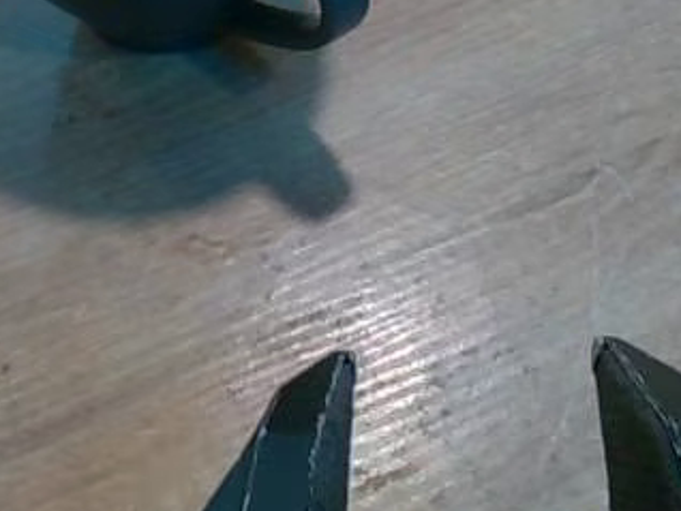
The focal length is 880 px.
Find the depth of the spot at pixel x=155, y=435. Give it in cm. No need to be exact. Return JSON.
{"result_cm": 17}
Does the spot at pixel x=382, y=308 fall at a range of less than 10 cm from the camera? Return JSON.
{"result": false}
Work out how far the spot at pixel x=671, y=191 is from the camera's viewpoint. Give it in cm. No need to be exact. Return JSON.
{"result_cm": 20}
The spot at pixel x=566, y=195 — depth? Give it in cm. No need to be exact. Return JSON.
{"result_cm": 20}
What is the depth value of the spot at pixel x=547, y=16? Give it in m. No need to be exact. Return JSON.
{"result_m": 0.23}
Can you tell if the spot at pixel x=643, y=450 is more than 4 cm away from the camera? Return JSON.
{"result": true}
